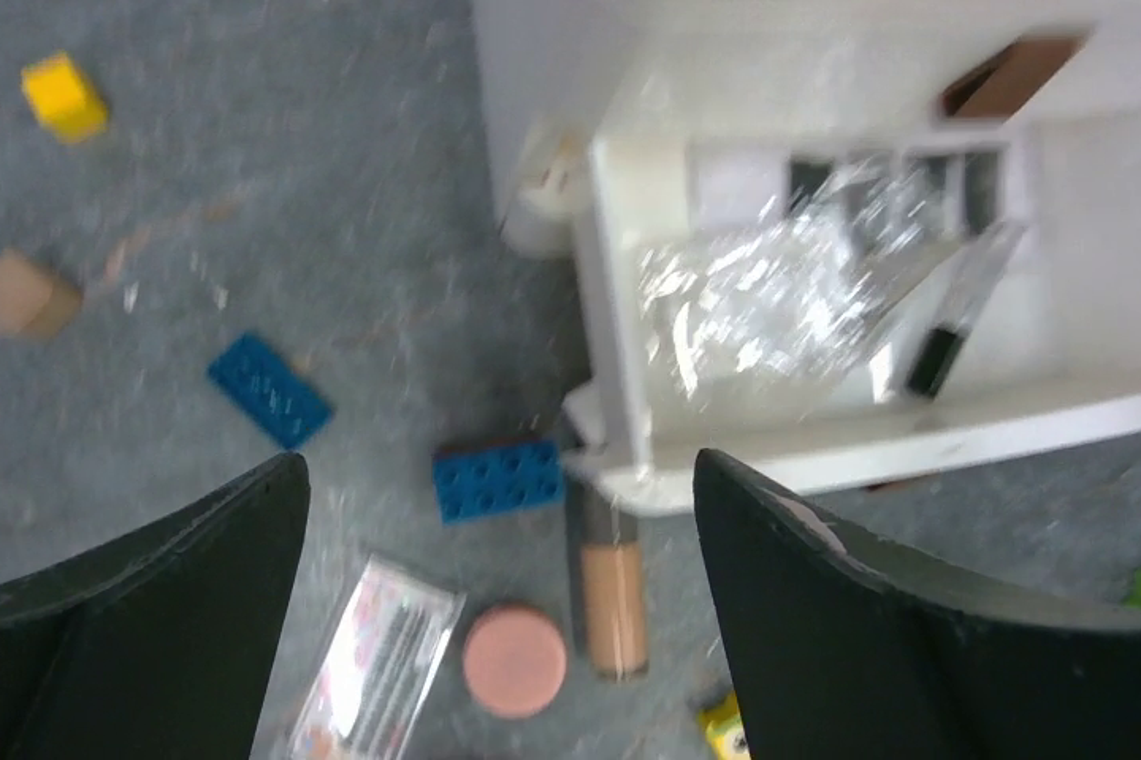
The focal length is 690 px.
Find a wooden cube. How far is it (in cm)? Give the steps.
Pixel: (22, 296)
Edges: (4, 330), (43, 267)
Apparent size = √((43 - 4)² + (330 - 267)²) = 74 px
Actual size ≈ 3.6 cm
Distance from the camera = focal length × actual size / apparent size = 690 × 3.6 / 74 = 33.6 cm
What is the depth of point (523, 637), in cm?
36.1
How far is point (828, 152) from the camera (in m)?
0.313
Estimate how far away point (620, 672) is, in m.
0.354
